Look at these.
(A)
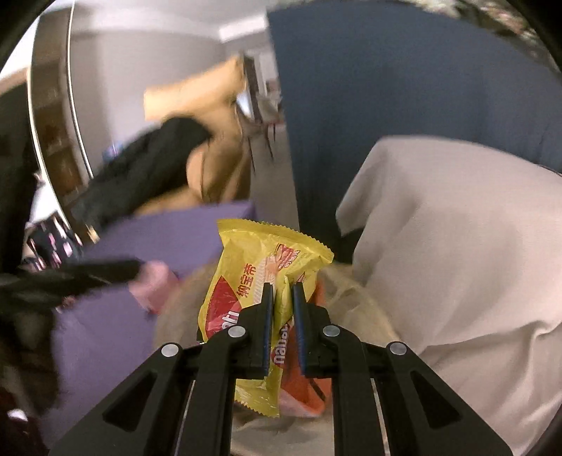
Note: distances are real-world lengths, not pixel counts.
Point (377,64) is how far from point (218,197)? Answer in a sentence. From point (218,197) to point (377,64) it is 20.9 in.
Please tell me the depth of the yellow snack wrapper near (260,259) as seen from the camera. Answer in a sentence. Relative to the camera, the yellow snack wrapper near (260,259) sits at a depth of 5.4 in.
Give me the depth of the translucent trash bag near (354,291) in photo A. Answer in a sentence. The camera depth at the translucent trash bag near (354,291) in photo A is 9.0 in.
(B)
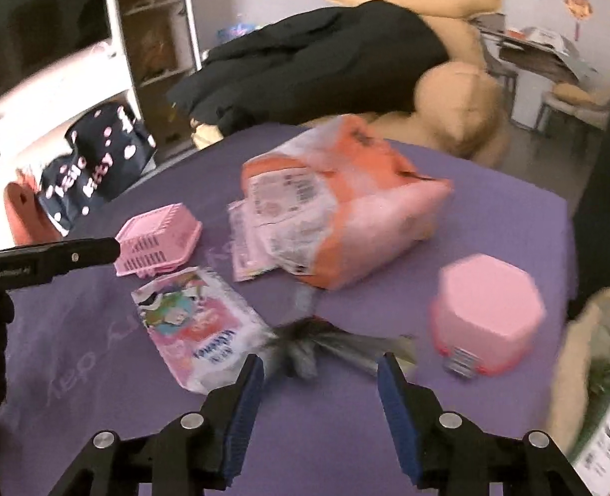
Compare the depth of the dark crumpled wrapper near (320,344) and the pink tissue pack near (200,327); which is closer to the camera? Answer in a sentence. Of the dark crumpled wrapper near (320,344) and the pink tissue pack near (200,327), nearest the camera position is the dark crumpled wrapper.
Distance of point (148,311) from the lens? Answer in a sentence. From the viewpoint of this photo, point (148,311) is 7.9 in away.
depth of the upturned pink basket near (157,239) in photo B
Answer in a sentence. The distance between the lens and the upturned pink basket near (157,239) in photo B is 9.3 in.
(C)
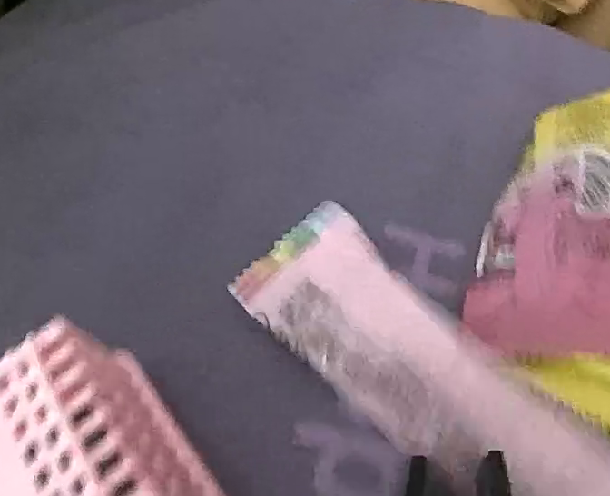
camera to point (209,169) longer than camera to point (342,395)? Yes.
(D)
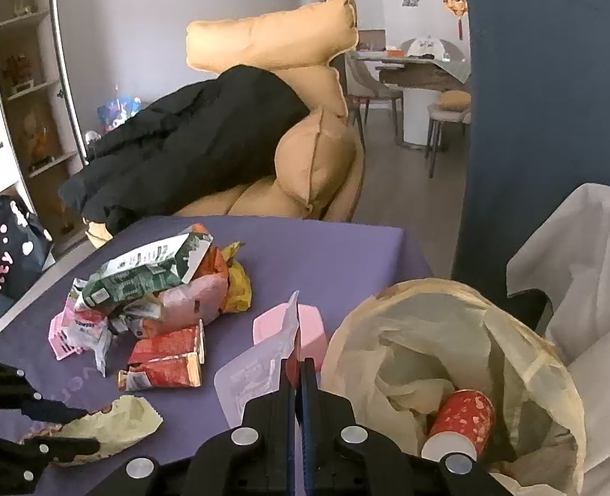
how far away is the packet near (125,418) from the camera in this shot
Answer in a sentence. The packet near (125,418) lies at roughly 8.2 in from the camera.
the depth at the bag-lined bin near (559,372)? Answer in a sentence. From the lens, the bag-lined bin near (559,372) is about 8.5 in away.
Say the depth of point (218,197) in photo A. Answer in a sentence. The camera sees point (218,197) in photo A at a depth of 24.2 in.
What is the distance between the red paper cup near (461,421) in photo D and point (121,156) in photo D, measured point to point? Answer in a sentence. Point (121,156) in photo D lies at a distance from the red paper cup near (461,421) in photo D of about 35.1 in.
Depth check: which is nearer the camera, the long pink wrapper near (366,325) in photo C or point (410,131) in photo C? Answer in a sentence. Between the long pink wrapper near (366,325) in photo C and point (410,131) in photo C, the one that comes first in depth is the long pink wrapper near (366,325) in photo C.
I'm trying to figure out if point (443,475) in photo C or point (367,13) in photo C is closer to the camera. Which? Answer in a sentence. Between point (443,475) in photo C and point (367,13) in photo C, the one more in the foreground is point (443,475) in photo C.
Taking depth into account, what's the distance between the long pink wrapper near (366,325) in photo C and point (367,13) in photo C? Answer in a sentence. Measured in 3D, the distance from the long pink wrapper near (366,325) in photo C to point (367,13) in photo C is 8.3 in.
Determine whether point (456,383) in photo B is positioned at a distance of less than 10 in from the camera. Yes.
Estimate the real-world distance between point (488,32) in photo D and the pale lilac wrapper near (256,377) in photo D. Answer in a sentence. Between point (488,32) in photo D and the pale lilac wrapper near (256,377) in photo D, the distance is 17.2 in.
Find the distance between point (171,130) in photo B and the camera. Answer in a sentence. The distance from the camera to point (171,130) in photo B is 72.2 in.
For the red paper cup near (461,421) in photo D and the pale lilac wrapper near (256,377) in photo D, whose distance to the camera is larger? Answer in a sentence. Of the red paper cup near (461,421) in photo D and the pale lilac wrapper near (256,377) in photo D, the more distant from the viewpoint is the red paper cup.
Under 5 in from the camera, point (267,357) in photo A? Yes.
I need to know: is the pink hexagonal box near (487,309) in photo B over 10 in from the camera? No.
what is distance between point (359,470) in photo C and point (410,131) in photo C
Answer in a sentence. Going straight from point (359,470) in photo C to point (410,131) in photo C covers 5.4 in.
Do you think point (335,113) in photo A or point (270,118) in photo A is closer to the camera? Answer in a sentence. Of point (270,118) in photo A and point (335,113) in photo A, the one nearer the lens is point (335,113) in photo A.
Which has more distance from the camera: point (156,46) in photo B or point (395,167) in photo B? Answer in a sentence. As for point (395,167) in photo B and point (156,46) in photo B, the farther away is point (156,46) in photo B.
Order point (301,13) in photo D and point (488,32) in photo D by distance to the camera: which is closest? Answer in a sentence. Comparing how far point (301,13) in photo D and point (488,32) in photo D are from the camera, the nearer is point (488,32) in photo D.
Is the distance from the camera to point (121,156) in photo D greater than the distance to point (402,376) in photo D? Yes.
